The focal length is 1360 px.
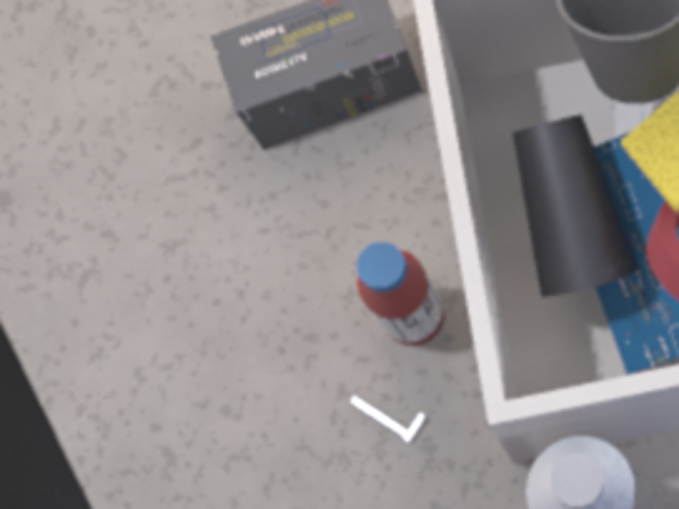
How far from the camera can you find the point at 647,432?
0.930 metres

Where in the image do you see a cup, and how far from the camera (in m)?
(625, 8), 0.896 m

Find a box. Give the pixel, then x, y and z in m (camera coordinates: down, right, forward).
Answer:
(316, 63), at (-0.135, -0.013, 0.983)

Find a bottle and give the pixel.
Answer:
(582,497)

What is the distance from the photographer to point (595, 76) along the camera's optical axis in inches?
34.46

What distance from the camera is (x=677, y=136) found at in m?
0.849

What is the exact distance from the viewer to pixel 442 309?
3.213ft
